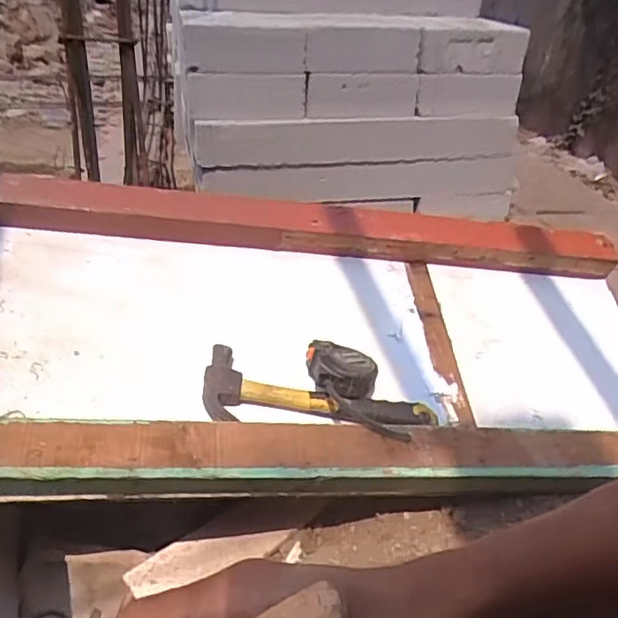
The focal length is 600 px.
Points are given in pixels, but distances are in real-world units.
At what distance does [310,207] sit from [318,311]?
0.539 ft

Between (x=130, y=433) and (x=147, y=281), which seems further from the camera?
(x=147, y=281)

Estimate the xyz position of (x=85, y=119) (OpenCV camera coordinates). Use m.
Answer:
(-0.307, -0.259, 0.816)

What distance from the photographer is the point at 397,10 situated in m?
1.137

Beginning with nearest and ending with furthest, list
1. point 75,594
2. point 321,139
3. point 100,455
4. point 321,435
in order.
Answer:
1. point 100,455
2. point 321,435
3. point 75,594
4. point 321,139

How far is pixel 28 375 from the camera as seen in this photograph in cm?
61.0

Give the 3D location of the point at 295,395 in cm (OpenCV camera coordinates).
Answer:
(-1.5, 9.3, 63.9)

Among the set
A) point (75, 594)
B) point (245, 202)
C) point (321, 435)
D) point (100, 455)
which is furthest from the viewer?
point (245, 202)

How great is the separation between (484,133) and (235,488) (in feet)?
2.892

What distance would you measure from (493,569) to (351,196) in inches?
37.23

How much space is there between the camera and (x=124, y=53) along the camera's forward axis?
786 mm

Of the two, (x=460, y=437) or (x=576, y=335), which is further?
(x=576, y=335)

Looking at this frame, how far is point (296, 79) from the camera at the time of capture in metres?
1.004

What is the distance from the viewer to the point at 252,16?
1013 millimetres

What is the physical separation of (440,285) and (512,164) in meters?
0.524

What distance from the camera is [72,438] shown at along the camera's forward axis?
0.530 metres

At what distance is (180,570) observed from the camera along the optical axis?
2.117 feet

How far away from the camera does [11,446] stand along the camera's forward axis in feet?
1.686

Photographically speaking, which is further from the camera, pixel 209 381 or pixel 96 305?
pixel 96 305

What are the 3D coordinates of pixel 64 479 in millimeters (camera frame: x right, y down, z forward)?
(-211, 148, 516)

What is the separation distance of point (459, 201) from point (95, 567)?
3.029 feet

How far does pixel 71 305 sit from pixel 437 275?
1.573 feet

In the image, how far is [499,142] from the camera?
117.0 cm
